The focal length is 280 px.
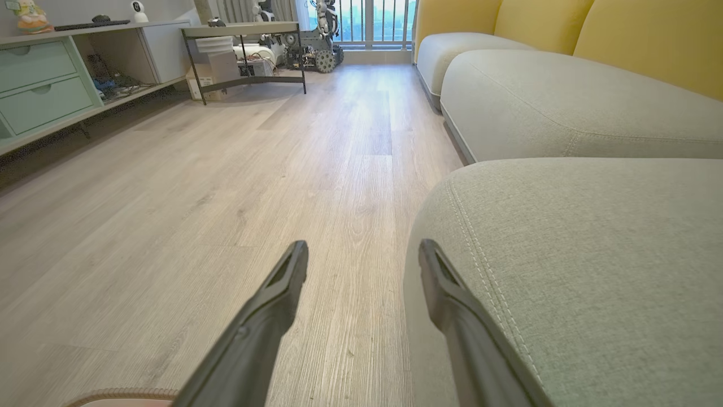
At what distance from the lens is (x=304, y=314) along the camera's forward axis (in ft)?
1.97

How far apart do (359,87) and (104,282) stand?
2074 millimetres

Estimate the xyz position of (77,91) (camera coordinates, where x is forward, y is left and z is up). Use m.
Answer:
(1.283, 1.342, 0.538)

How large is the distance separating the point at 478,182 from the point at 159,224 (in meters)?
0.94

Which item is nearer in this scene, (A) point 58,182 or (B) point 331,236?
(B) point 331,236

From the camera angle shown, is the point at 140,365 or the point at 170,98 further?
the point at 170,98

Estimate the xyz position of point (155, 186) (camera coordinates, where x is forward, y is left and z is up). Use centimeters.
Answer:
(107.0, 78.9, 7.0)

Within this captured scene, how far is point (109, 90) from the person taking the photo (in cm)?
156.1

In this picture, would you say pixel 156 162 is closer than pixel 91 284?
No

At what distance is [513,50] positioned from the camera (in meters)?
1.26

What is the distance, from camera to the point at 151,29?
1664 mm

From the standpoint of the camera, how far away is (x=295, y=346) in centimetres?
54.5

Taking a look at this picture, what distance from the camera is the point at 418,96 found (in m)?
2.00

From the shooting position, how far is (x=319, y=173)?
1115mm

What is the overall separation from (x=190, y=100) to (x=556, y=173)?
8.027ft

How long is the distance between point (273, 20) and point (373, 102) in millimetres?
1888

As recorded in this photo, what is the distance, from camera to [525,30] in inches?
68.35
